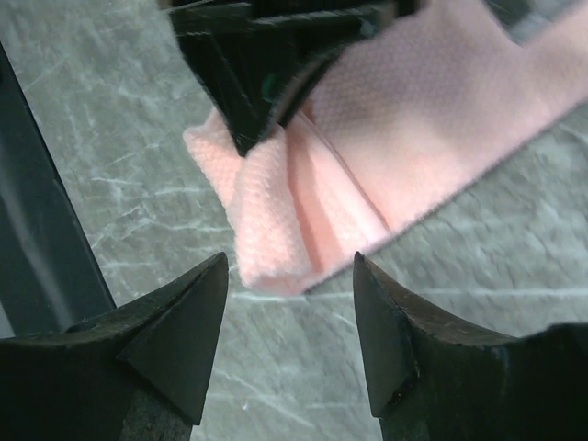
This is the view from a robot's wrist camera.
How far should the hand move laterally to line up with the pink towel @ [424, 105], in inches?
right: 3.1

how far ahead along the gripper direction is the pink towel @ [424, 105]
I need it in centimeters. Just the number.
10.8

